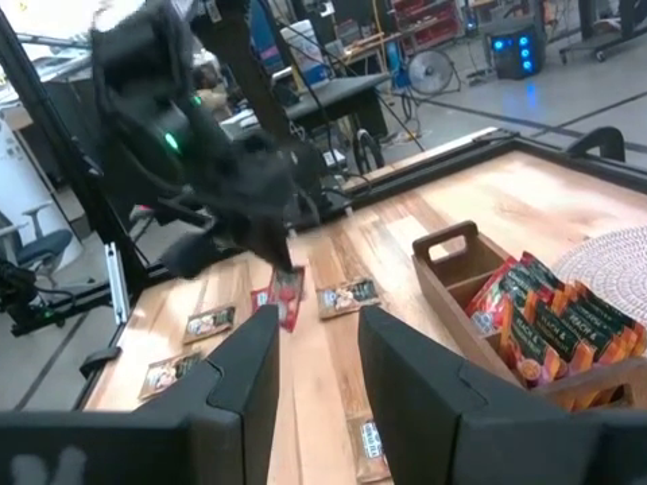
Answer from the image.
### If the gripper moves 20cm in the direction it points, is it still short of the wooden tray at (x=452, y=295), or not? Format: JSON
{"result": true}

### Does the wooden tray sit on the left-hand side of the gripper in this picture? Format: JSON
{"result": false}

